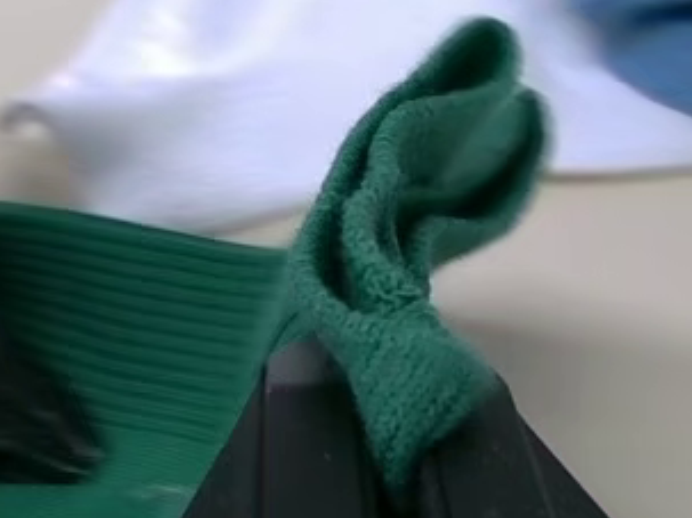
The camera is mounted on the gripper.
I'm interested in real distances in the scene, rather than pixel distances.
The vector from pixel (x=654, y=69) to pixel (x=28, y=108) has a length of fifteen centimetres.
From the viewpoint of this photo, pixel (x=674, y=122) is twenty centimetres away.
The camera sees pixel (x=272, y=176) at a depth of twenty-one centimetres.
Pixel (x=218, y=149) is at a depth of twenty-one centimetres.
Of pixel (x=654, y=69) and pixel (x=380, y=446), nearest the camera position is pixel (x=380, y=446).
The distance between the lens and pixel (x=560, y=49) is twenty-one centimetres.
